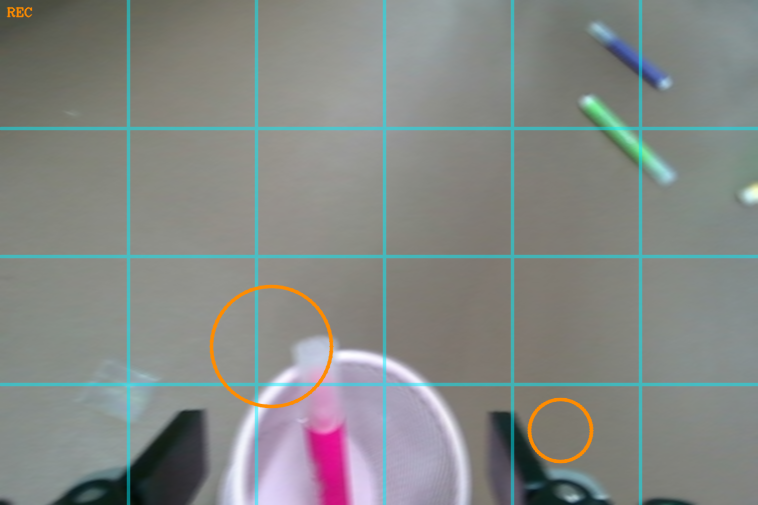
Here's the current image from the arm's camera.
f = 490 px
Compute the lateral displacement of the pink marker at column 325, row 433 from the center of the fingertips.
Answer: 1.2 centimetres left.
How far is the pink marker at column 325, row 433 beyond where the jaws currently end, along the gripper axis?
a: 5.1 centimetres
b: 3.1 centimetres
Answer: b
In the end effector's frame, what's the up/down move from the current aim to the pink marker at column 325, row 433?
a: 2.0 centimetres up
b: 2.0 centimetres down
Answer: b
